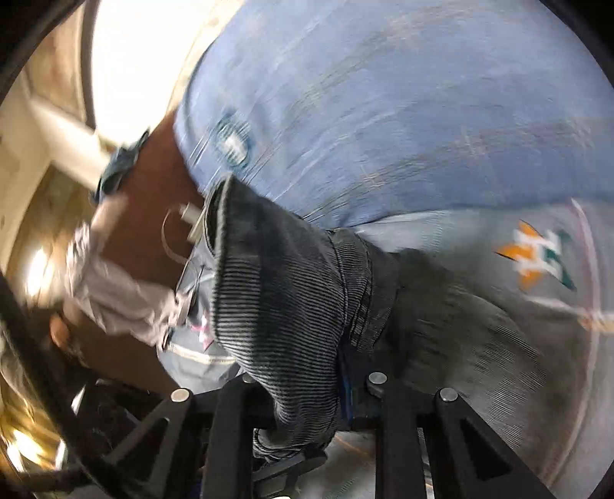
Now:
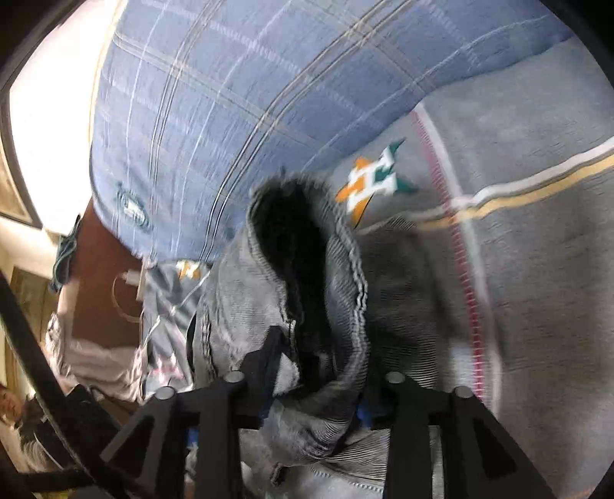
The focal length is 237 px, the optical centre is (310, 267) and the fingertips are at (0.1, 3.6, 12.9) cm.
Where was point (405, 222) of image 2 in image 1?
[563, 311]
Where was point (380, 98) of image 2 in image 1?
[558, 181]
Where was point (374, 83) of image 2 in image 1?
[563, 170]
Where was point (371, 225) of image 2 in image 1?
[537, 297]
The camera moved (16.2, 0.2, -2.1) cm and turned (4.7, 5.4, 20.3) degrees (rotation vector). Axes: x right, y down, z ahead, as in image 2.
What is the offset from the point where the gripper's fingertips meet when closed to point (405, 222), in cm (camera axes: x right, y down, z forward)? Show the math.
Same point in image 1: (563, 311)
Lens distortion: too large to triangulate
Estimated depth ≈ 16.6 cm
Right of the camera ≈ 7.1 cm
Down from the camera ≈ -3.4 cm
Offset = (right, down, depth) − fingertips = (7.1, -3.4, 16.6) − (0.1, 3.6, 12.9) = (7.0, -7.0, 3.7) cm
Between the fingers? no
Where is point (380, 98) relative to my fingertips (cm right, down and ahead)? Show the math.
Same point in image 1: (558, 181)
Lens distortion: too large to triangulate
Estimated depth ≈ 19.8 cm
Right of the camera ≈ 7.5 cm
Down from the camera ≈ -18.2 cm
Offset = (right, down, depth) − fingertips = (7.5, -18.2, 19.8) − (0.1, 3.6, 12.9) = (7.4, -21.8, 6.9) cm
Between the fingers? no
